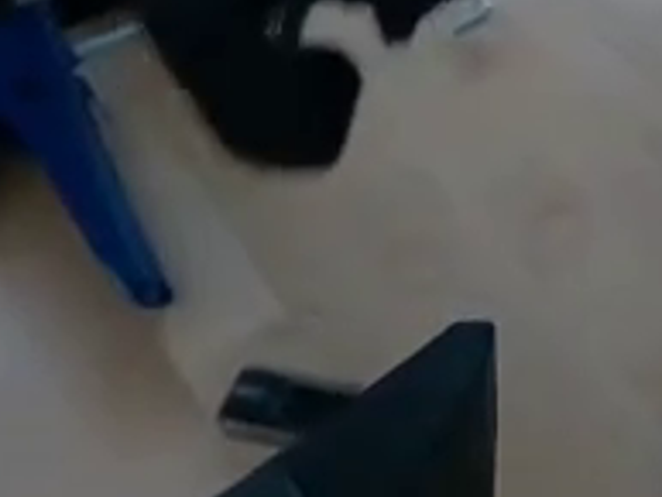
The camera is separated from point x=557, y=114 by 49.1 cm.
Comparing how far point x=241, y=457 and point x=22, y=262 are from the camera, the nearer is point x=241, y=457.
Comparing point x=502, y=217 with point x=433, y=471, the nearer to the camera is point x=433, y=471.
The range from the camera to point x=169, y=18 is 22.2 cm.
